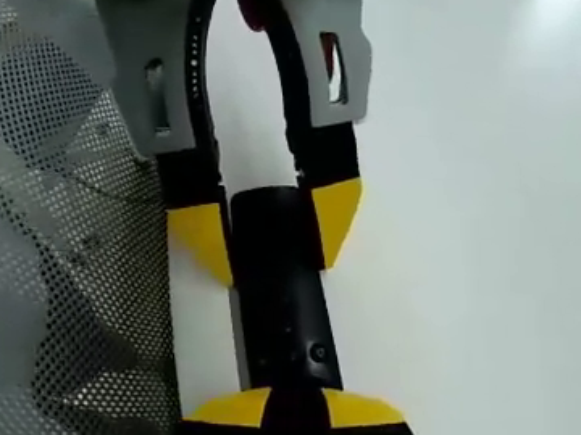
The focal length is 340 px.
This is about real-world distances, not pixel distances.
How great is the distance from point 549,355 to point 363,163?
0.530ft

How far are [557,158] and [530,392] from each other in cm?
18.2

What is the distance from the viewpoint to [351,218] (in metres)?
0.14

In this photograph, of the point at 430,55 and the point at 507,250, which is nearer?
the point at 507,250

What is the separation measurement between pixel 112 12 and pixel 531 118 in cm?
30.0

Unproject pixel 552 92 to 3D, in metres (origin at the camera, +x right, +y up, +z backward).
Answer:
(0.263, 0.132, -0.250)

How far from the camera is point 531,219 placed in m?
0.18

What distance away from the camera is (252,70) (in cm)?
24.8

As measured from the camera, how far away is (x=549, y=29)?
0.33 m

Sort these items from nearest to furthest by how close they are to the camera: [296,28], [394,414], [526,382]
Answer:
[394,414], [296,28], [526,382]

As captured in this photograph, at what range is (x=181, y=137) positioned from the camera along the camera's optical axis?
0.11 meters

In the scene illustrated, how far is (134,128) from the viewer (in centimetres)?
10.9

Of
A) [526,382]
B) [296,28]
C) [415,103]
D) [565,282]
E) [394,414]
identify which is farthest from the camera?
[415,103]

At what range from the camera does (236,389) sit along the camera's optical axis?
137 mm

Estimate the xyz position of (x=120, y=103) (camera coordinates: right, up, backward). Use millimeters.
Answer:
(-59, 41, -104)

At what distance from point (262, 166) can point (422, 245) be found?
0.331 ft

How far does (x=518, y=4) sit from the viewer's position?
0.37m

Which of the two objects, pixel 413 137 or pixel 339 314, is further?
pixel 413 137

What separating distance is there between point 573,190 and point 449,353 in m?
0.17

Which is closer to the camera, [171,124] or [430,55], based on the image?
[171,124]

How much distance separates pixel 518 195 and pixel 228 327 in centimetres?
19.7

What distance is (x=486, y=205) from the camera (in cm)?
18.6

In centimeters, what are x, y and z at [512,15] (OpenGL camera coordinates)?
(31.0, 29.4, -34.1)
